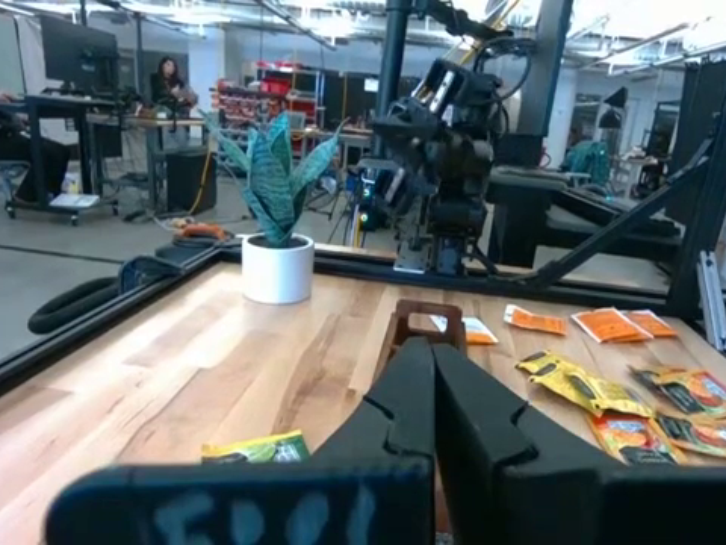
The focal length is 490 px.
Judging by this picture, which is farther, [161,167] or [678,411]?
[161,167]

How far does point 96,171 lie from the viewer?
3821 millimetres

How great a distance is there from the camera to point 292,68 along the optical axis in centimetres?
418.0

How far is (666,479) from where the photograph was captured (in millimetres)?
35

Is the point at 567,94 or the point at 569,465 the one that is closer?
the point at 569,465

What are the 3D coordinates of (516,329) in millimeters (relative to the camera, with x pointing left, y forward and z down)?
(-191, 596, 70)

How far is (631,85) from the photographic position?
3.759m

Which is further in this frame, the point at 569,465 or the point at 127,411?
the point at 127,411

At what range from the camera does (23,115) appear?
3.603 m

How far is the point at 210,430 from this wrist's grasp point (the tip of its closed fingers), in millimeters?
332

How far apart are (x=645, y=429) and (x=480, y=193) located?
14.88 inches

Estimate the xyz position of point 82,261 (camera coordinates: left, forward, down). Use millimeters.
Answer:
(1696, 3060, -69)

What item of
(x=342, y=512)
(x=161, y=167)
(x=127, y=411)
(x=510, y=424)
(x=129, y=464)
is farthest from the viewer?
(x=161, y=167)

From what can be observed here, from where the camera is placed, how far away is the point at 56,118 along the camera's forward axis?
359.4cm

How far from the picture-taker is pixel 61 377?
45.2 cm

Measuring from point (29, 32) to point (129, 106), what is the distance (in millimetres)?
959

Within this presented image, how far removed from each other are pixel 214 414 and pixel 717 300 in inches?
26.03

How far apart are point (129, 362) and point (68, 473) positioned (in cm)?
14.7

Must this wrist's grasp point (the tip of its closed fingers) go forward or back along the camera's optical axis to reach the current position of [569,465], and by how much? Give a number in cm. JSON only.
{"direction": "back", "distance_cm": 5.2}

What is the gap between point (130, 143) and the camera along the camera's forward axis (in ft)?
13.646

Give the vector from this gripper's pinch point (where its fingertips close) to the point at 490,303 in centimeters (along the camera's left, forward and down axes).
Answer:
(-16.2, 56.4, 2.3)

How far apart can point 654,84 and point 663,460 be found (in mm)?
4239

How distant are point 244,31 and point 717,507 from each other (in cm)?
479.7

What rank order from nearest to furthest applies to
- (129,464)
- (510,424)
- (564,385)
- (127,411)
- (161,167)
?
1. (510,424)
2. (129,464)
3. (127,411)
4. (564,385)
5. (161,167)

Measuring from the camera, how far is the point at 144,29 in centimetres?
430.9

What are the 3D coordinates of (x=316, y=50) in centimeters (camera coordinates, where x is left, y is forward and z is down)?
(38.6, 422.0, -189.4)

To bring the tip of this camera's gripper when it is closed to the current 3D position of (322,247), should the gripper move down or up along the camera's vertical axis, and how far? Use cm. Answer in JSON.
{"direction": "up", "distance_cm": 6.2}
